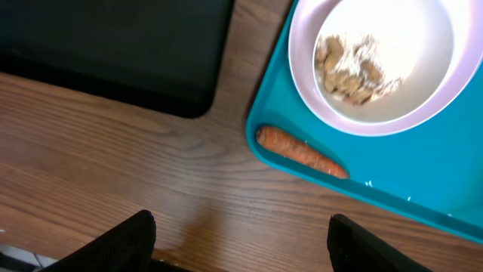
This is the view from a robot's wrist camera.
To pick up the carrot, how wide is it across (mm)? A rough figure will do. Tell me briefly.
Around 21 millimetres, I'd say.
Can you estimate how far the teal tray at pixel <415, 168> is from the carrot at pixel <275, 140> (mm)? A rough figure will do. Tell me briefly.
Looks like 182 millimetres.
